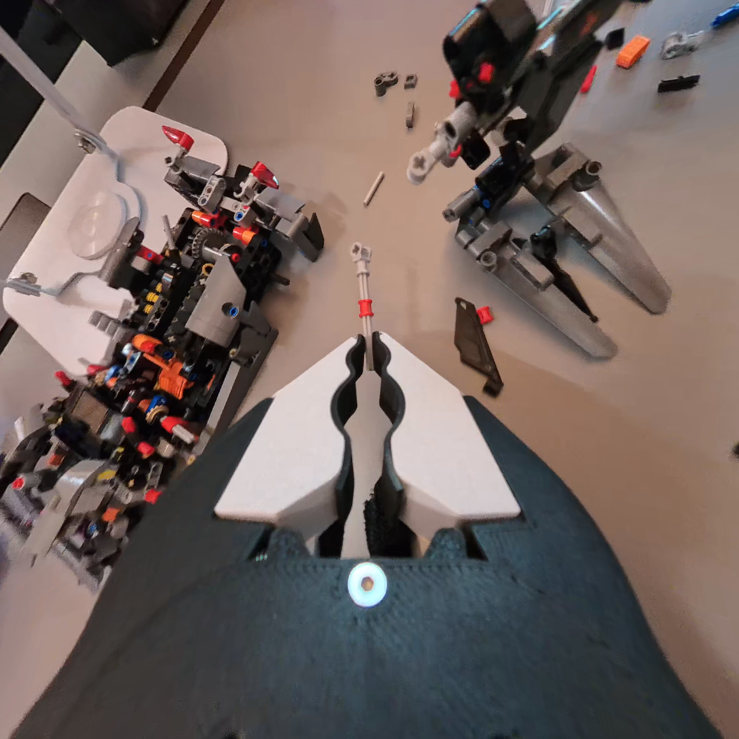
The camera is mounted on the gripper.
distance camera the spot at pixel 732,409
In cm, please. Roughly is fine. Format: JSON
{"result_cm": 14}
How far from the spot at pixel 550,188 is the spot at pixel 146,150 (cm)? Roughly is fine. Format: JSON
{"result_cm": 33}
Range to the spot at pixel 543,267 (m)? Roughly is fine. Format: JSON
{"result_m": 0.16}
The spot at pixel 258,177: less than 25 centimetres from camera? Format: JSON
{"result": true}
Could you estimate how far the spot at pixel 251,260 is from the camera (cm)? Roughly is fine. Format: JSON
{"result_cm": 19}
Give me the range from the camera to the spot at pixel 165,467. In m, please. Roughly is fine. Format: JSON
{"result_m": 0.21}
